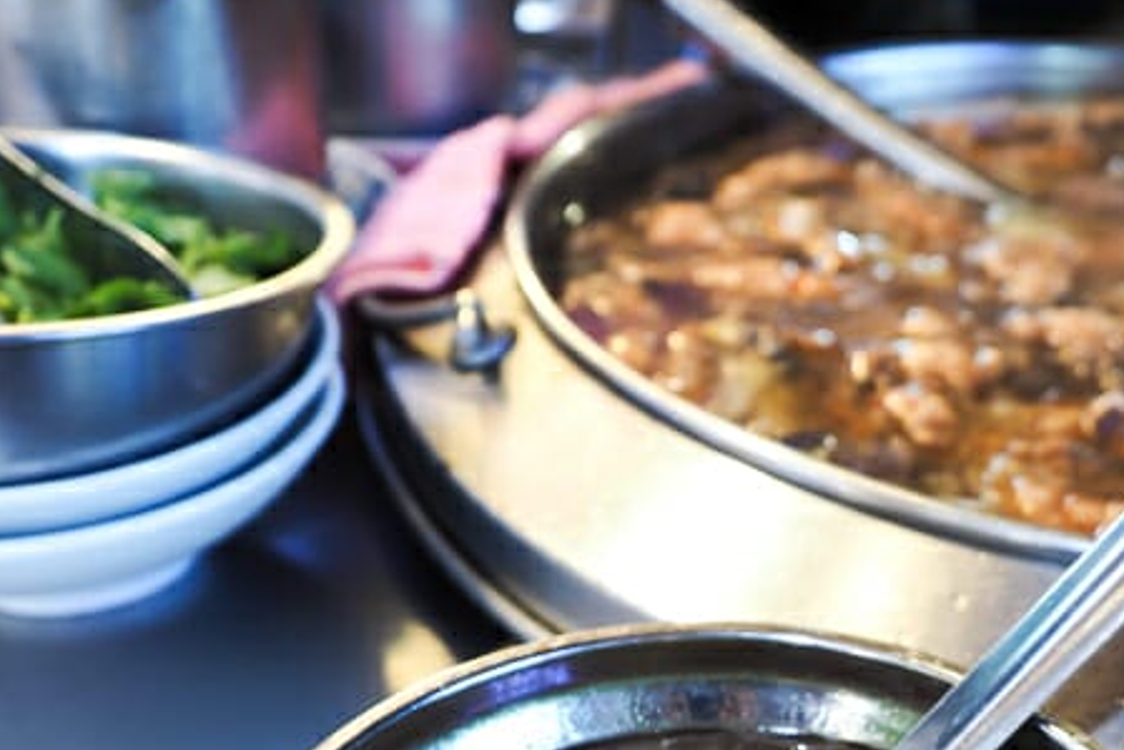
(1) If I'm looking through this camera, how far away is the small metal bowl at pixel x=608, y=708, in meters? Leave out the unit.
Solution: 0.425
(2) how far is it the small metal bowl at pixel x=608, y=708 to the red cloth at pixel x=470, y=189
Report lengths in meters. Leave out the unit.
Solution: 0.246
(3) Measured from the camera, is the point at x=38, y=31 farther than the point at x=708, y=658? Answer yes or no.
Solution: yes
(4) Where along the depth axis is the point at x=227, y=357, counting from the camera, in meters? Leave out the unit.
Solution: 0.496
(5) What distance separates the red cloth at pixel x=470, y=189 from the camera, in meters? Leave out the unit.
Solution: 0.629
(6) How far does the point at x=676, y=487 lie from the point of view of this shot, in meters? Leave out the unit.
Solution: 0.512
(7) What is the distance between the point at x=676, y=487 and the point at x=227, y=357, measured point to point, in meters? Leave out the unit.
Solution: 0.090
